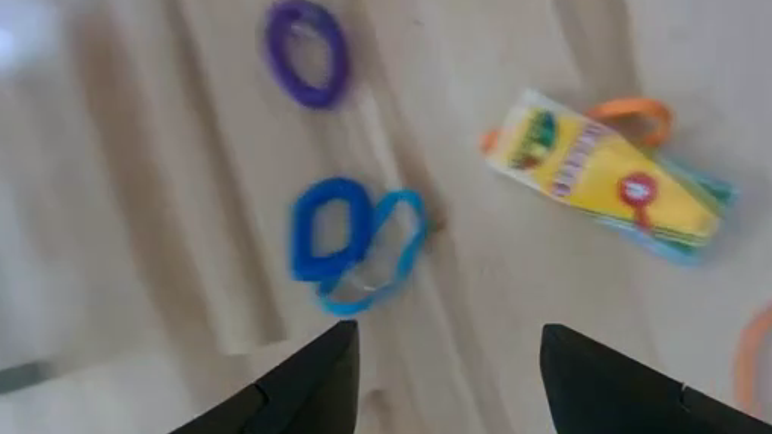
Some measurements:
Q1. Can you estimate how wide the yellow crayon pack actually is? Measure in centimeters.
A1. 3.4 cm

Q2. How far off is the yellow crayon pack from whoever took this picture? Measure in centimeters.
A2. 20.9 cm

Q3. What would a ruler say the yellow crayon pack is, lengthwise? Measure in centimeters.
A3. 9.7 cm

